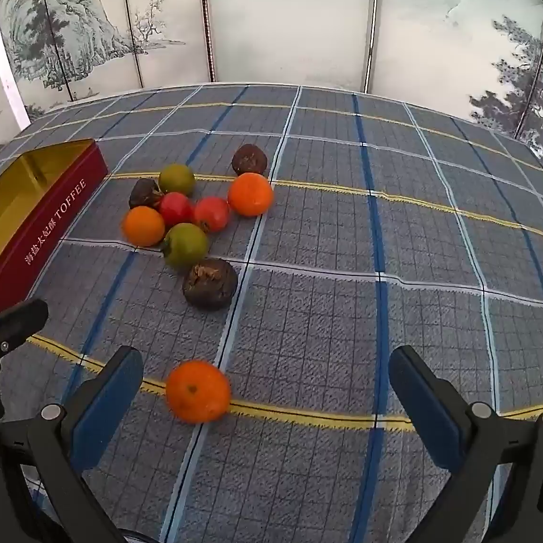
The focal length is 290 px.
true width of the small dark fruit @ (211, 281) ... 0.035 m
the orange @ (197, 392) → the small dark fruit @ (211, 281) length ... 0.076 m
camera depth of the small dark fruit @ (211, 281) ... 0.192 m
